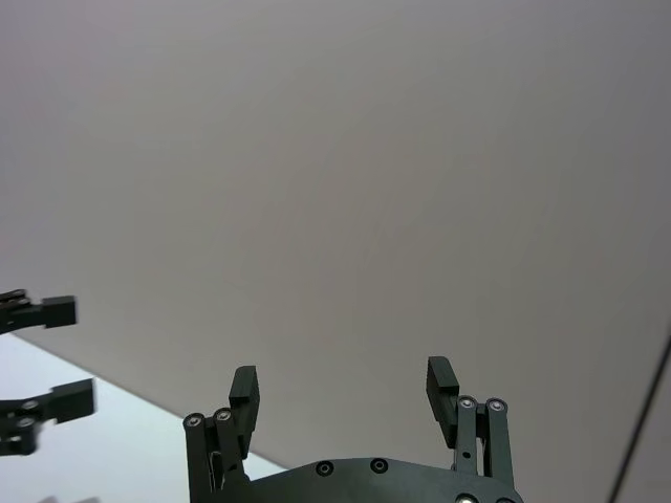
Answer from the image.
Compute the depth of the spot at <593, 375> in camera coordinates. I need it in inches. No need to be exact. Leave out the unit.
11
how far away is the spot at <107, 450> from the camera in this shot
I need it in inches. No need to be exact. Leave out the unit.
16
Can you tell how far the spot at <72, 210> is from the camera in inches? No need to be exact. Leave out the unit.
19
Tell me the distance from the viewpoint to the spot at <59, 456>. I need it in inches. No need to be exact. Leave out the unit.
15
what is distance of the spot at <452, 222> to the camera
I need it in inches. No need to be exact. Leave out the unit.
12
dist the spot at <72, 210> to the spot at <505, 316> in inches? No need to be exact. Leave out the unit.
19
